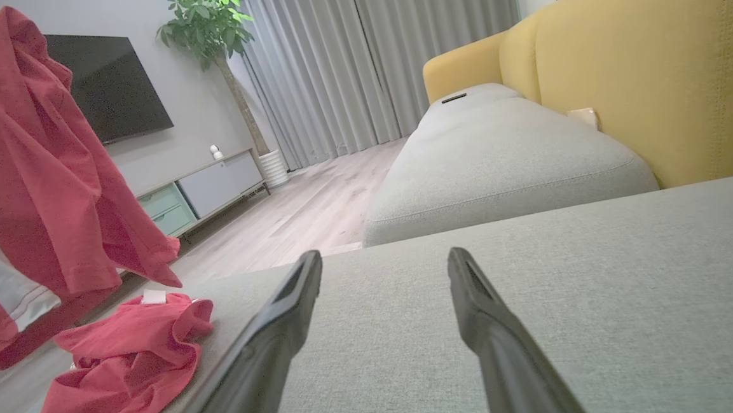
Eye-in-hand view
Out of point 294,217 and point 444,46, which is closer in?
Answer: Point 294,217 is nearer the lens.
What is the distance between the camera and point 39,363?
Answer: Somewhere near 1.40 m.
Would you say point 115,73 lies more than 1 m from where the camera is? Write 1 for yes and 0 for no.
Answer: 1
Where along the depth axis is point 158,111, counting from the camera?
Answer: Its depth is about 2.65 m.
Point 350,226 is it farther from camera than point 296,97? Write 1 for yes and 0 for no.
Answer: 0
